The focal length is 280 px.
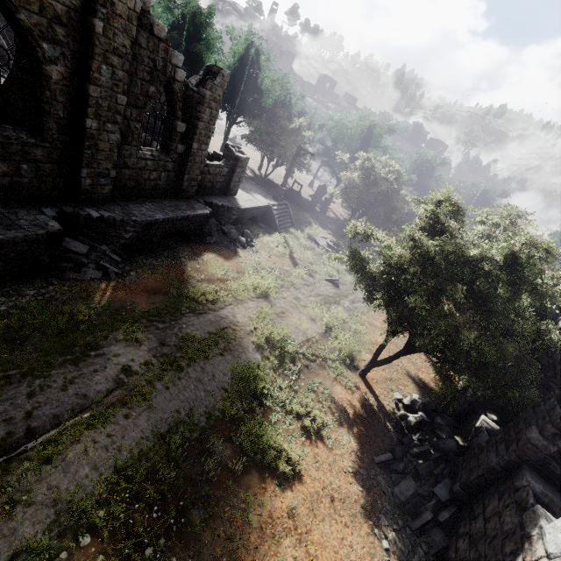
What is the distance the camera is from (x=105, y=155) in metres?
10.3

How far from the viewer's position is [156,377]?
7.46 metres

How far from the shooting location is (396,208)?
29.5 metres

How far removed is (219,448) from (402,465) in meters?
5.63

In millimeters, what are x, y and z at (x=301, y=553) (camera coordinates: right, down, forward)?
(443, 5628, 5781)

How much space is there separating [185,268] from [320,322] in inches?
268

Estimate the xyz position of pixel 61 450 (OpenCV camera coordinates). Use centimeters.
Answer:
(-421, 328, 540)

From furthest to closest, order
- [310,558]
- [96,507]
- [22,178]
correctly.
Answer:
[22,178], [310,558], [96,507]

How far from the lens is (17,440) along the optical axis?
5.26 metres

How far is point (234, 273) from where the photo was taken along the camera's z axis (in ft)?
47.3

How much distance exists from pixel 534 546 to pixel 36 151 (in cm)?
1545

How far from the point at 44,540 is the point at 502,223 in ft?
52.4

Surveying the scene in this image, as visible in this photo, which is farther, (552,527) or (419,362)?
(419,362)

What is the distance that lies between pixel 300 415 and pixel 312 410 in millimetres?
506

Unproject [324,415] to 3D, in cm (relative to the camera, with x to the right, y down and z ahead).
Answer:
(145, 440, 918)

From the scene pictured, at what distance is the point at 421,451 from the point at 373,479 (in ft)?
7.23

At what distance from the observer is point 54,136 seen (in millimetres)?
8883

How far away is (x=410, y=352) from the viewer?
1047 centimetres

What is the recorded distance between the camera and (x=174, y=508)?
5289 millimetres

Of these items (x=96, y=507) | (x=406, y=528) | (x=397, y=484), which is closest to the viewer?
(x=96, y=507)

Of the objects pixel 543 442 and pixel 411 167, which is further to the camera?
pixel 411 167

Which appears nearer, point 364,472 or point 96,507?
point 96,507

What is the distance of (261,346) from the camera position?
10.4 meters
